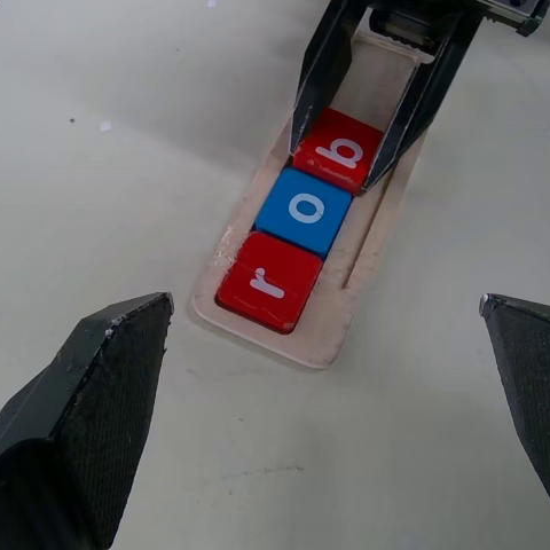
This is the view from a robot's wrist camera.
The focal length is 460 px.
[request] For someone behind the camera facing the same way, is the pale wood tray at pixel (371, 88) on their left-hand side?
[reply] no
[request] Which side of the photo is the pale wood tray at pixel (371, 88) not on, left or right?
[reply] left
